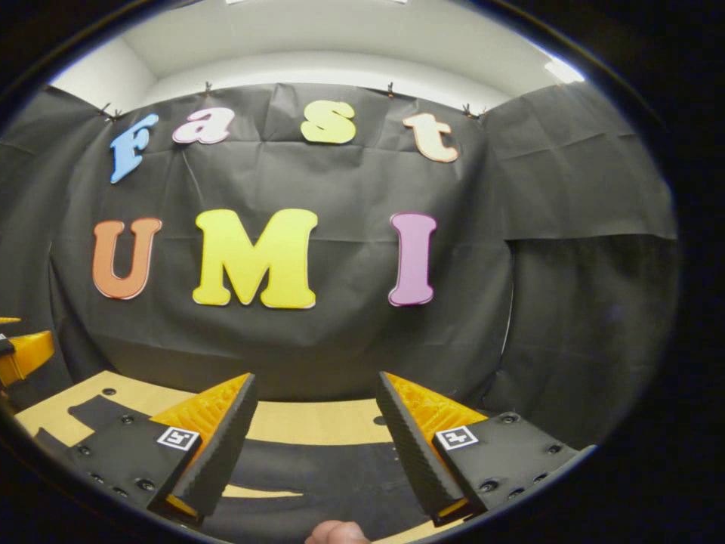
measured distance the wooden table @ (316, 421) to the spot at (471, 295) (mm) = 690
depth to the wooden table @ (316, 421) (mm) = 549
est. distance the spot at (158, 363) to the spot at (461, 195) (mm) = 1239
Euclidean distance the spot at (347, 341) to the spot at (211, 270) (mm) = 460
the spot at (393, 153) to the spot at (509, 325) straight line (mm) = 861
nearer the camera, the spot at (509, 325) or the spot at (158, 363) = spot at (158, 363)
sensor-to-spot at (347, 341) distance (mm) = 678
